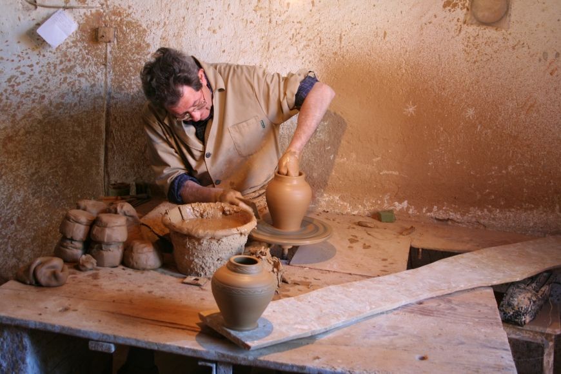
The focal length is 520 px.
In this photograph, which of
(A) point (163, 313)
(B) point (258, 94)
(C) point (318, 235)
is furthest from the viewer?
(B) point (258, 94)

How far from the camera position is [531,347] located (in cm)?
312

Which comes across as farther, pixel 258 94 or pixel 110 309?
pixel 258 94

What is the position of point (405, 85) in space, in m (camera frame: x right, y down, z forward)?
(0.80, -0.65, 3.35)

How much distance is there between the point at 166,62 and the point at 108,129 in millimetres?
1346

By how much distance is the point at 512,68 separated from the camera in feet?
10.4

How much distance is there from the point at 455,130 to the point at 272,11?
1416 millimetres

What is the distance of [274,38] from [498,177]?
1.72 metres

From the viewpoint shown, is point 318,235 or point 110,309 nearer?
point 110,309

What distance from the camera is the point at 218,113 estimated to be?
10.4 ft

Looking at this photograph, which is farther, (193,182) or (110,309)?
(193,182)

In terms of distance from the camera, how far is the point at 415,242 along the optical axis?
314 cm

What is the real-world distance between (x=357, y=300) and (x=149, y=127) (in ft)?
5.73

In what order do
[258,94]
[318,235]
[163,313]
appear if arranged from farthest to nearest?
[258,94], [318,235], [163,313]

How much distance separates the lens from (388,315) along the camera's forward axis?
2.20m

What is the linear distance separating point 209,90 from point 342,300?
1531 mm

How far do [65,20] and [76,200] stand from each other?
132cm

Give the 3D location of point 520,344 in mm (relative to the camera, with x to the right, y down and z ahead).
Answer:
(1450, 948, 3143)

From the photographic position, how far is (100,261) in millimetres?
2551

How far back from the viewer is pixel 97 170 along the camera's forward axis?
156 inches

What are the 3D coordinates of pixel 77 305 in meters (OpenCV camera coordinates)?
(-0.86, 0.50, 2.20)

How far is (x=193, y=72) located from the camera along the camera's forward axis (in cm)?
282

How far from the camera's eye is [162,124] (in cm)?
320
